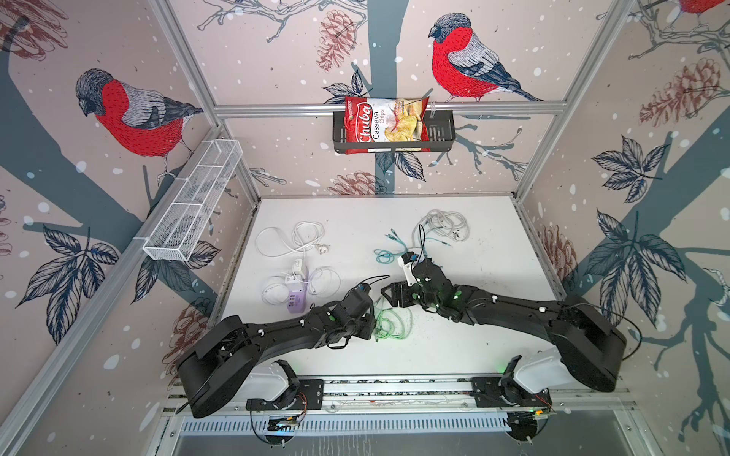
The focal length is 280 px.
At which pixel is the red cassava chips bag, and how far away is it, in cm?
(367, 119), 90.8 cm
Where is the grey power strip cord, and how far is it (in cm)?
(453, 225), 113.2 cm
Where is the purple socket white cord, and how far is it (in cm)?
(308, 236), 110.3 cm
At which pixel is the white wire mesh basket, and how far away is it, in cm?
(177, 230), 72.7 cm
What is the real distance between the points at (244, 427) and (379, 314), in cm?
44.7
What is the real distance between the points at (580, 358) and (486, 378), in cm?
40.2
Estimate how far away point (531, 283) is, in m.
0.972
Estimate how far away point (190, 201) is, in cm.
79.6
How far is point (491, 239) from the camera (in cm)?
110.7
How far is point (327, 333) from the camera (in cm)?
60.1
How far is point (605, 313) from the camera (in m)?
0.823
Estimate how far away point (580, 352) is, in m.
0.424
